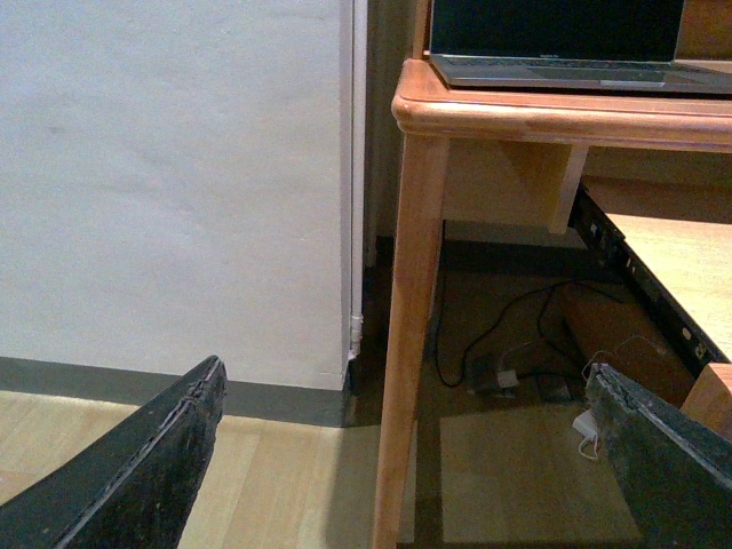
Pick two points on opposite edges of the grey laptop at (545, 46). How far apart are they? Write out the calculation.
Real span ≈ 29.3 cm
Endpoints: (430, 46), (676, 46)
Span in pixels = 676 - 430 = 246 px
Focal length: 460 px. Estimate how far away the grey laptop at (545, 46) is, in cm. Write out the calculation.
Distance from the camera = focal length · real span / span in pixels = 460 · 29.3 / 246 = 54.8 cm
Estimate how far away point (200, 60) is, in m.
0.618
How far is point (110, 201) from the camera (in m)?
0.746
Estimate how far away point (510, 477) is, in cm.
89.8
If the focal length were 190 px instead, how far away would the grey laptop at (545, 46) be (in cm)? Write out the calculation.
Distance from the camera = focal length · real span / span in pixels = 190 · 29.3 / 246 = 22.6 cm
